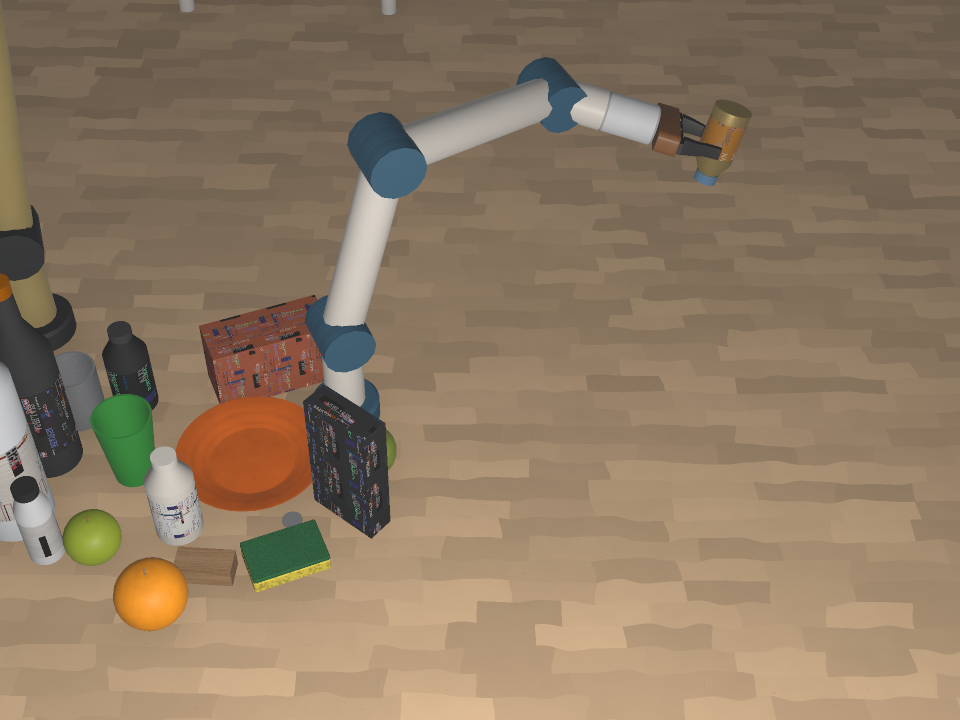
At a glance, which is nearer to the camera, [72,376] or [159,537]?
[159,537]

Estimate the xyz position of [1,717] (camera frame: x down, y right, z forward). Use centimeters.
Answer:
(39.0, -52.2, 141.6)

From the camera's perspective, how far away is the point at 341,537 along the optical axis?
1593 millimetres

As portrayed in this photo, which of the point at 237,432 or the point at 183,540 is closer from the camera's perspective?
the point at 183,540

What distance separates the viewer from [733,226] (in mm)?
2026

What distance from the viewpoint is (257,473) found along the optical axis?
1.657 meters

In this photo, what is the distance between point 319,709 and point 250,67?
4.223 ft

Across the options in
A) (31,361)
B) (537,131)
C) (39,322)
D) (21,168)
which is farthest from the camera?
(537,131)

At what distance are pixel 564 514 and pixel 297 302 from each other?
18.12 inches

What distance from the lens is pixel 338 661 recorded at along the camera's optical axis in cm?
147.2

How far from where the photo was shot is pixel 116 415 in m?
1.624

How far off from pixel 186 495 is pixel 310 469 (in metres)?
0.178

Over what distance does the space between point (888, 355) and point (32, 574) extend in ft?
3.859

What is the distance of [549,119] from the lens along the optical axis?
1.650m

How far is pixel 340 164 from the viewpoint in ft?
6.953

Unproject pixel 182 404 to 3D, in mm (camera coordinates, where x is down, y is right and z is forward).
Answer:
(60, -400, 1743)

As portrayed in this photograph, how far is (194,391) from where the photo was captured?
1760mm
